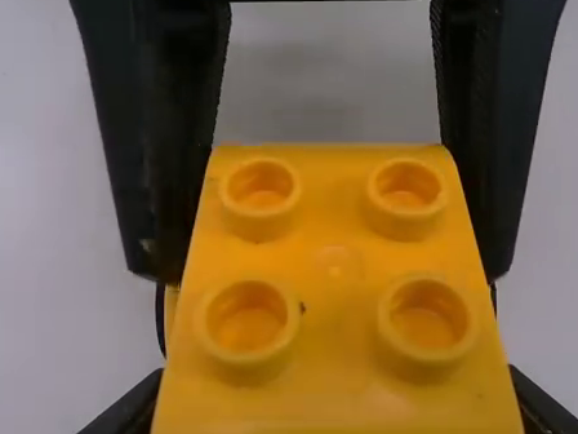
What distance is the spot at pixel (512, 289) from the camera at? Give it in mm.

115 millimeters.

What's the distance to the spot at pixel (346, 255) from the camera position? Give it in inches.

2.3 inches.

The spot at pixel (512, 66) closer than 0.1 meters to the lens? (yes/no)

Yes.

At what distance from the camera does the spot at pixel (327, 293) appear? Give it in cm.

5.5 centimeters.

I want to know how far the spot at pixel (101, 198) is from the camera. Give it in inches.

5.3 inches.

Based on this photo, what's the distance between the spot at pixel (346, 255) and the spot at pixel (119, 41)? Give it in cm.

4.1 centimeters.

